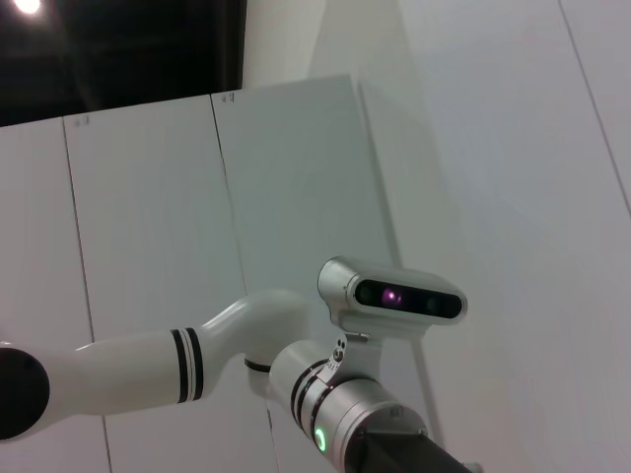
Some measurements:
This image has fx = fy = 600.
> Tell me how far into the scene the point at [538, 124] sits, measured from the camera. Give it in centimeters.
around 77.7 centimeters
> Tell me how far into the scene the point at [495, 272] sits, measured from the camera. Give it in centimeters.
around 94.8 centimeters
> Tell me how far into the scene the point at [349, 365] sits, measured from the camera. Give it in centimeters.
around 41.7 centimeters
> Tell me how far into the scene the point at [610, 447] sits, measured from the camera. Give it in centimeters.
around 74.5 centimeters
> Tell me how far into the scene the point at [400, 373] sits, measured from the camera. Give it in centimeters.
around 137.1 centimeters
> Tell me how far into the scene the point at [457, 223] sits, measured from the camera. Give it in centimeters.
around 105.1 centimeters
